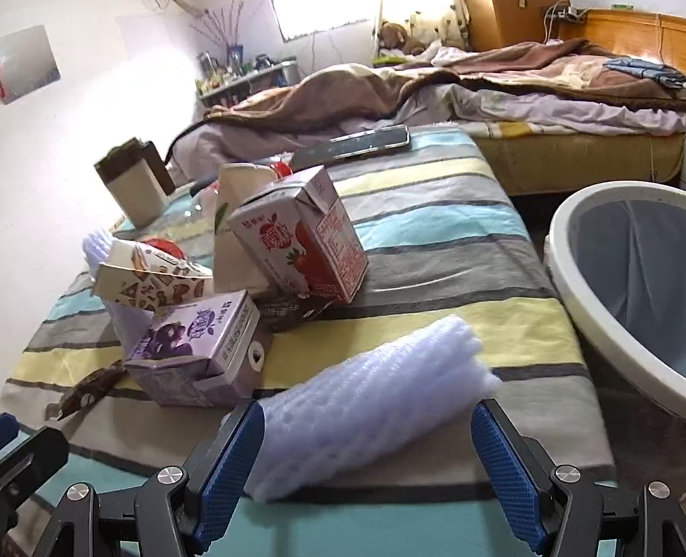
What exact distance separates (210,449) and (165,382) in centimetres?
9.0

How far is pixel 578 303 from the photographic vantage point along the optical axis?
0.147 m

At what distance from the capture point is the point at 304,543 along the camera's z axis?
0.331 feet

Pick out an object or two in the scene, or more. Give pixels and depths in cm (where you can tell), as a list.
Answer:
- white-rimmed trash bin (587, 293): 14.7 cm
- white foam net sleeve (373, 405)

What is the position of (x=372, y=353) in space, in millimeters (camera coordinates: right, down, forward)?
(11, 28, 128)

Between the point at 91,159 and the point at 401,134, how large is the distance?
1699 mm

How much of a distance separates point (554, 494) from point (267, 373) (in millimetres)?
148

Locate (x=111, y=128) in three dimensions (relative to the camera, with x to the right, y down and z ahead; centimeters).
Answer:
(-127.1, -85.9, 146.9)

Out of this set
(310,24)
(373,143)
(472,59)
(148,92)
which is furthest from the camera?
(310,24)

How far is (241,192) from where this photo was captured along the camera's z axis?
0.668 ft

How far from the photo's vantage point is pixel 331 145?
44.1 centimetres

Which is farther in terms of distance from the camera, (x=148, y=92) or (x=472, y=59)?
(x=148, y=92)

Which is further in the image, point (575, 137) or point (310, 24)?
point (310, 24)

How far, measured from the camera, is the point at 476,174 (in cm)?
28.1

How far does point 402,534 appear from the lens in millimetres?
95

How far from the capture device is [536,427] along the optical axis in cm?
11.1

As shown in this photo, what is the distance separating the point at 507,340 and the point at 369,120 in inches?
32.52

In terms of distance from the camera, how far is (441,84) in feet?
2.512
